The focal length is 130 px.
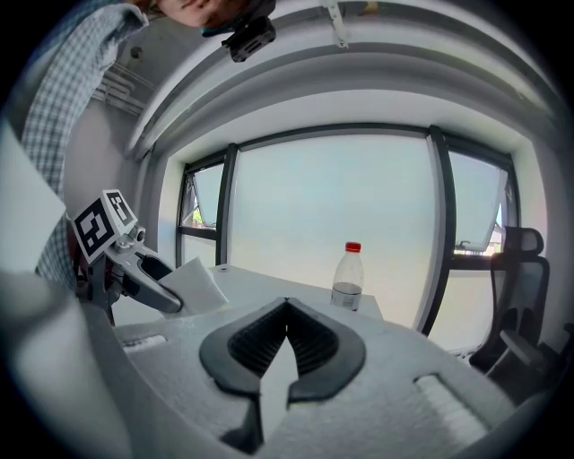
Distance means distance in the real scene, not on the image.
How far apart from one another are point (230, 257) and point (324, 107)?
139.6 centimetres

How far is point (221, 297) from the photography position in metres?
0.179

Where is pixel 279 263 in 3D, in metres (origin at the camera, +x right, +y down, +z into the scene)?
(-0.072, 0.259, 1.019)

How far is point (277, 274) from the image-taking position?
1021 mm

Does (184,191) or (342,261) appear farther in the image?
(184,191)

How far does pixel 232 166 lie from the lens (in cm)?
114.0

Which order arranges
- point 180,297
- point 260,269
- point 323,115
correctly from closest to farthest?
point 180,297 < point 323,115 < point 260,269

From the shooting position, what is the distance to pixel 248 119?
797 mm

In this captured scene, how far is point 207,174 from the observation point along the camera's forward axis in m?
1.451

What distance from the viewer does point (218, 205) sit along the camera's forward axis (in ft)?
3.764

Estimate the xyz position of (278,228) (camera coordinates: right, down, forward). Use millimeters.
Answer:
(-78, -10, 1025)

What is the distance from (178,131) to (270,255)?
1.727 metres

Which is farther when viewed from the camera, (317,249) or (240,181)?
(240,181)

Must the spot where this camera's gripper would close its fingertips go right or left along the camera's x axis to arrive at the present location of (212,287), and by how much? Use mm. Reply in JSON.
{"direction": "left", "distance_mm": 108}

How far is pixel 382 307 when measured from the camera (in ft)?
2.381

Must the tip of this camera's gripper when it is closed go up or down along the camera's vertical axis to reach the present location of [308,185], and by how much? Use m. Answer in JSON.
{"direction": "up", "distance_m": 0.374}

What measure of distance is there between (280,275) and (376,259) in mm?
690

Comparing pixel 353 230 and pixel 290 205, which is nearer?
pixel 353 230

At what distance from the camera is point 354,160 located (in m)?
0.821

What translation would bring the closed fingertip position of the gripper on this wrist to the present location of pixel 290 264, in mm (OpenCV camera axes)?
(17, 204, 879)

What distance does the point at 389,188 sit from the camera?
28.97 inches

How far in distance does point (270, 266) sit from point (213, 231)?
0.645 meters

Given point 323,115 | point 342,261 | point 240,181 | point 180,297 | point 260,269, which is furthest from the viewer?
point 240,181

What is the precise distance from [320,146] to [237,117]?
25.58 inches

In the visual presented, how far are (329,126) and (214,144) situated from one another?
1.059 metres

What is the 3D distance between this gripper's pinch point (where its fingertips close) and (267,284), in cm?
49.4

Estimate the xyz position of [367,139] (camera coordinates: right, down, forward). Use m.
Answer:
(0.561, -0.645, 0.782)
